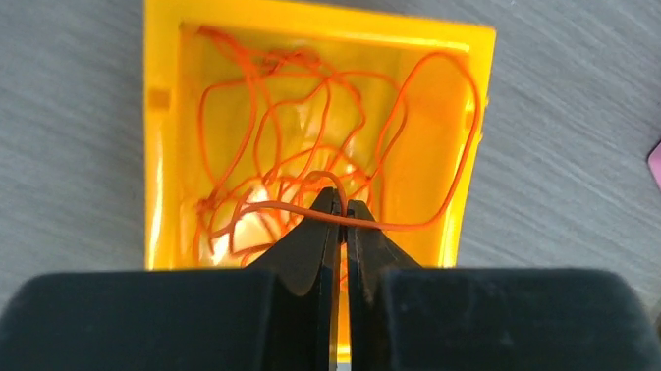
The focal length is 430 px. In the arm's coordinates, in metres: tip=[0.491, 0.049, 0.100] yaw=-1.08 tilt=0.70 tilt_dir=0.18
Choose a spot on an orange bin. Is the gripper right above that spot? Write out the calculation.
Orange bin: at (205, 25)
Where the gripper would land: (306, 157)
Offset right in the image ~ -0.042 m
Offset up in the image ~ 0.061 m
Image right, in the arm's axes = (cos(yaw), sin(yaw)) = (cos(-1.08), sin(-1.08)) = (0.471, -0.882)
Image up, in the arm's axes = (-sin(yaw), cos(yaw)) = (0.882, 0.471)
Move = offset right * image right + offset up * image up = -0.042 * (0.471, -0.882) + 0.061 * (0.882, 0.471) = (0.034, 0.066) m
Goal = tip + move = (0.491, 0.049) + (0.034, 0.066) = (0.525, 0.115) m
Distance to move = sqrt(0.034**2 + 0.066**2) = 0.074 m
Lined up (within 0.02 m)? 0.074 >= 0.02, so no
